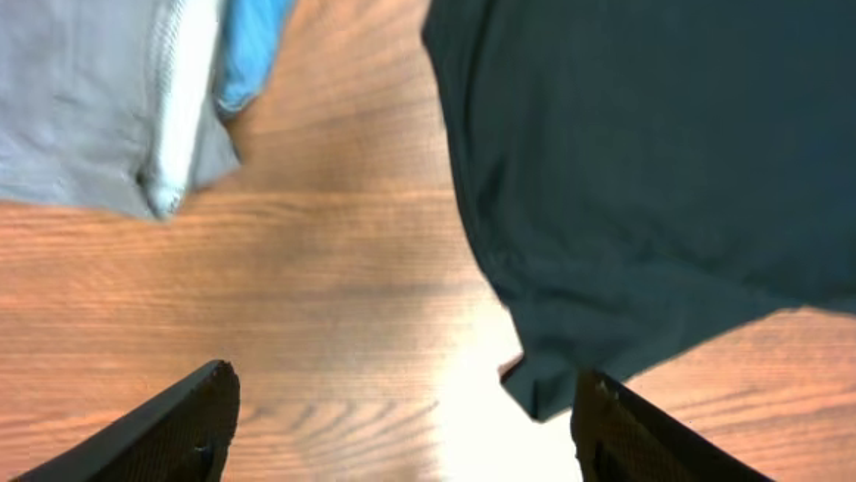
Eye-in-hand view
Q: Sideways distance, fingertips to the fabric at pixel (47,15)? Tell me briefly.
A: It's 0.169 meters to the left.
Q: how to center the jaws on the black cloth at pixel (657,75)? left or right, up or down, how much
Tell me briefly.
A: The offset is 0.159 meters to the right and 0.020 meters up.
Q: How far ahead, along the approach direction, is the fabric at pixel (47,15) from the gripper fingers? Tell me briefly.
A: 0.170 meters more.
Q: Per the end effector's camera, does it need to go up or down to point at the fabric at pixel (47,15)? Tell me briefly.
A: Up, in its own frame.
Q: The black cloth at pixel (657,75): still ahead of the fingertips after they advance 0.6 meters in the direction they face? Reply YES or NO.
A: NO
